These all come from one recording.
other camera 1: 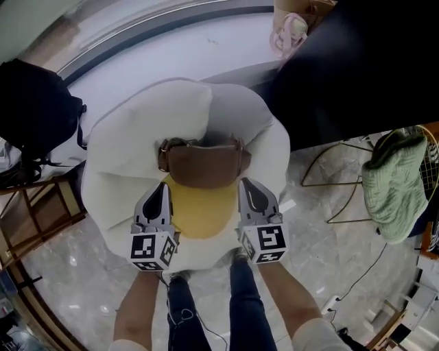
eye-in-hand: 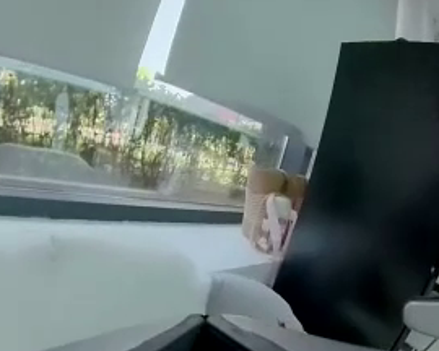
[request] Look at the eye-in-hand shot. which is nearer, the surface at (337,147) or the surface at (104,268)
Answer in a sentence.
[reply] Of the surface at (337,147) and the surface at (104,268), the one in front from the camera's view is the surface at (104,268).
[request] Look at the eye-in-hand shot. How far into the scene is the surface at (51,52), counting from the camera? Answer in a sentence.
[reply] Looking through the camera, the surface at (51,52) is about 43.4 cm away.
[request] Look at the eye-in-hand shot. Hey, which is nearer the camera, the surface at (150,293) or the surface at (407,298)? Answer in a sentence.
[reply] Of the surface at (407,298) and the surface at (150,293), the one nearer the lens is the surface at (150,293).
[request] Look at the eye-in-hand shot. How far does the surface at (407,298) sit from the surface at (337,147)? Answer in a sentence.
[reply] The distance from the surface at (337,147) to the surface at (407,298) is 39.2 cm.
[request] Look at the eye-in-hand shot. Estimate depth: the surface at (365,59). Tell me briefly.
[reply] The surface at (365,59) is at a depth of 56.3 cm.
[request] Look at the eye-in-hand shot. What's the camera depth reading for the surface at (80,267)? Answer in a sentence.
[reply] From the lens, the surface at (80,267) is about 25.0 cm away.
